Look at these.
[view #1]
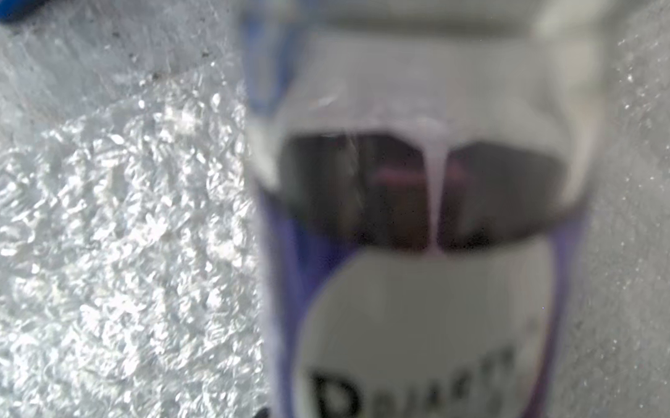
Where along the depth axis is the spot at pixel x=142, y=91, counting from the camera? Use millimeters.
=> 170 mm or so.
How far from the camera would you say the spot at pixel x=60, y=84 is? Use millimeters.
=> Depth: 166 mm.
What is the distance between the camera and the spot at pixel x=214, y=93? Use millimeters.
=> Approximately 173 mm.
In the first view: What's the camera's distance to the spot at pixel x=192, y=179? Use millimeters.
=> 175 mm from the camera.
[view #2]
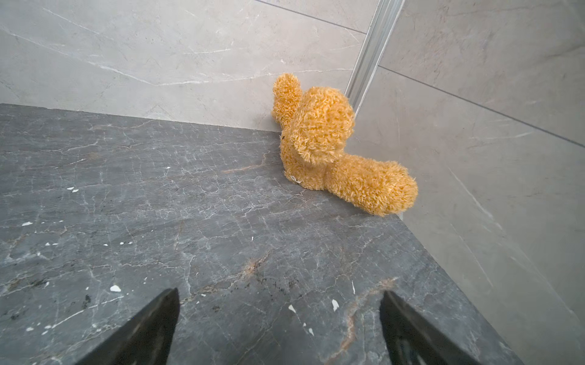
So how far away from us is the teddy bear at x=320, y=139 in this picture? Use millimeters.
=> Looks like 208 mm.
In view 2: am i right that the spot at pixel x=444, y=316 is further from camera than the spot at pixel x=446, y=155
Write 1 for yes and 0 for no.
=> 0
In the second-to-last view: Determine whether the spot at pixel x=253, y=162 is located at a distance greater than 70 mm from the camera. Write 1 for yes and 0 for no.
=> 1
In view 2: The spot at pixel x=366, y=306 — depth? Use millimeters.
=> About 220 mm.
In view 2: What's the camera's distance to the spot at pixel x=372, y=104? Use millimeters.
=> 483 mm.
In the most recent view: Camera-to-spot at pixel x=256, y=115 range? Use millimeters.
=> The camera is 487 mm from the spot at pixel x=256, y=115.
